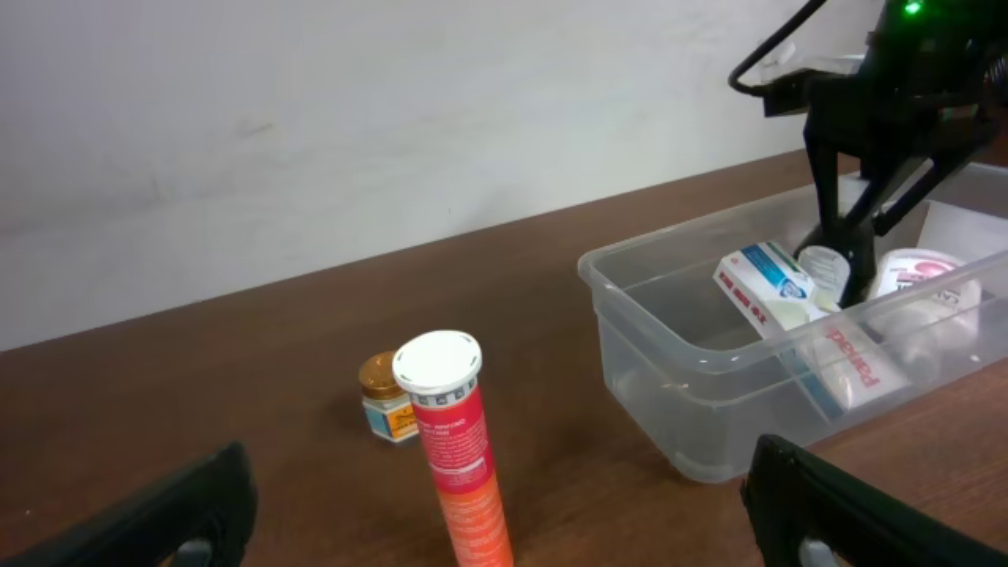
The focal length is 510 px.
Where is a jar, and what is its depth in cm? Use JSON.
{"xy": [386, 399], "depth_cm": 33.1}
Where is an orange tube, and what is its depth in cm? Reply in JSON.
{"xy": [449, 441], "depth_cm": 18.4}
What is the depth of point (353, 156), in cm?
57.1
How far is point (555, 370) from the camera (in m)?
0.391
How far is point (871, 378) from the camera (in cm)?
29.1
